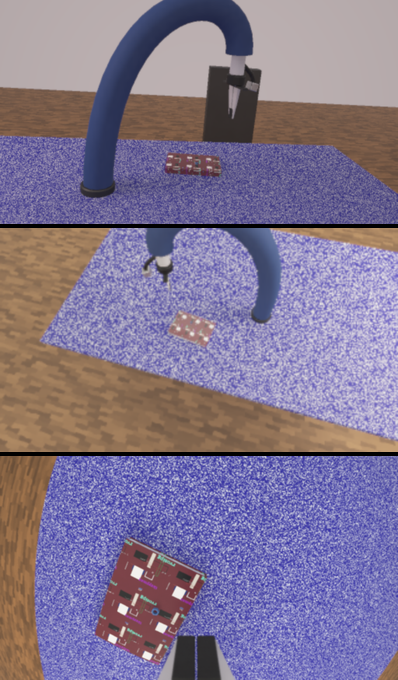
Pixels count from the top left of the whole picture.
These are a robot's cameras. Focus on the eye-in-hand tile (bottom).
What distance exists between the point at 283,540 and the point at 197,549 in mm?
124

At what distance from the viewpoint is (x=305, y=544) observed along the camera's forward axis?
0.268 meters

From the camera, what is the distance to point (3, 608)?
125.1 cm

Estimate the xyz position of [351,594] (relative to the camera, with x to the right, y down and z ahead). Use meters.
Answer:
(0.283, 0.050, 0.290)

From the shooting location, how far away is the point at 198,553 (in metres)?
0.271

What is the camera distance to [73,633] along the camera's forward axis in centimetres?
30.8

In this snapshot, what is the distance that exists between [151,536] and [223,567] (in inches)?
4.33

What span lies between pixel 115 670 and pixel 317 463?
19.90 inches

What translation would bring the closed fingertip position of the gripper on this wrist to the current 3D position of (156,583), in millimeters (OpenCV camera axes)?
(-56, -16, 169)

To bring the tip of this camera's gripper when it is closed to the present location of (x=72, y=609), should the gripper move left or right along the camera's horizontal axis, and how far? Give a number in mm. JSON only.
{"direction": "left", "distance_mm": 221}

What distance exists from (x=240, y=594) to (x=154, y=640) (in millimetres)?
150

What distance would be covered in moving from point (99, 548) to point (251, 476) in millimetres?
241

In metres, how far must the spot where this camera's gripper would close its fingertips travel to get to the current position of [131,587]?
0.195

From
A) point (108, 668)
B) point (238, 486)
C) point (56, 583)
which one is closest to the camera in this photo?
point (238, 486)

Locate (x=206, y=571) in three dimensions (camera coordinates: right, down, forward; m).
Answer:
(0.011, 0.006, 0.278)

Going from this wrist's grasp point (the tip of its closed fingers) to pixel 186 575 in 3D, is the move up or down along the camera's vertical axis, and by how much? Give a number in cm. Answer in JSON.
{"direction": "up", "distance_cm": 2.7}

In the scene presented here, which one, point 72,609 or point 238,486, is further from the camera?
point 72,609

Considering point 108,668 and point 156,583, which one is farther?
point 108,668

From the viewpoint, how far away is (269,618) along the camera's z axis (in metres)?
0.298

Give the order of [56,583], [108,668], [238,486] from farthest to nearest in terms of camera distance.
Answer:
1. [108,668]
2. [56,583]
3. [238,486]

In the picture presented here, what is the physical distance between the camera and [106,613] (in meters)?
0.276

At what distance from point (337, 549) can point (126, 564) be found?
1.068 ft

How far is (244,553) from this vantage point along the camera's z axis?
27.1 centimetres

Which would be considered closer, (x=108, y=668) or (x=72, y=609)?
(x=72, y=609)

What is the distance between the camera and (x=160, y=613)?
0.275 meters

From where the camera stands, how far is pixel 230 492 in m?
0.250

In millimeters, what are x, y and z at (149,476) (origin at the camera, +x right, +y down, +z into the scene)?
(-68, -124, 244)
